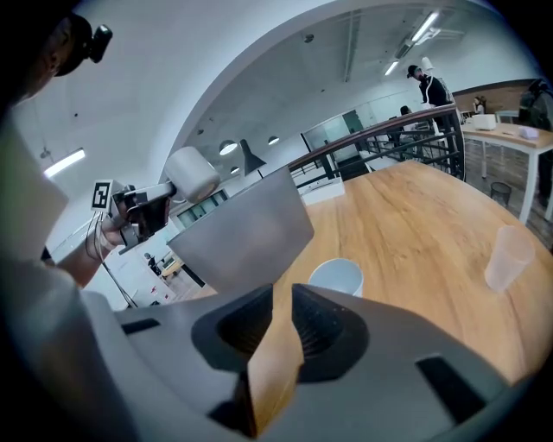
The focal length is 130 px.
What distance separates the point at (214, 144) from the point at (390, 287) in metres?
5.320 metres
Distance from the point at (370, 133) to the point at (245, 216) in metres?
1.099 metres
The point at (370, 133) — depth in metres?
0.762 metres
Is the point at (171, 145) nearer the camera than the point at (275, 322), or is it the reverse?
the point at (275, 322)
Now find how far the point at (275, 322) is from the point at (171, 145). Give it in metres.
2.402 metres
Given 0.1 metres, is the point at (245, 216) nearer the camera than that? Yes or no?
no
